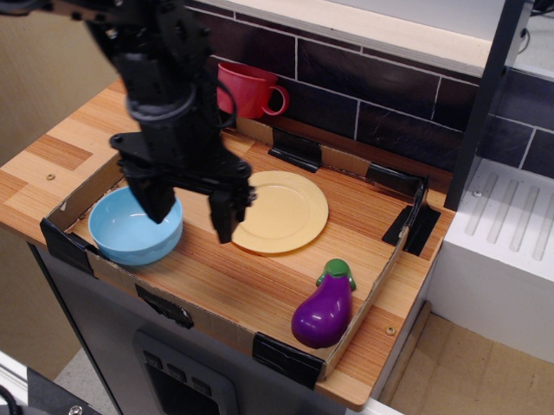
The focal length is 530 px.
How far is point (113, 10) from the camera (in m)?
0.212
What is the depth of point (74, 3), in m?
0.199
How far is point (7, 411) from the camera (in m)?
0.259
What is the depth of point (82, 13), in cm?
21.8
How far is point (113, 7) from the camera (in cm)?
21.8
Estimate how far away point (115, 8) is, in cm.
21.2
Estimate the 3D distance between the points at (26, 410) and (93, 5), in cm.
19.4
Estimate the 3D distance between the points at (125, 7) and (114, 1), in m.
0.005
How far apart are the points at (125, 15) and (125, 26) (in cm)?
3.3
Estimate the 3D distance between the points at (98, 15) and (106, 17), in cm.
0.4
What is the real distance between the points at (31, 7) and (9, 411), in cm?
19.2
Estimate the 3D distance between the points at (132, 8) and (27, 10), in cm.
5.1
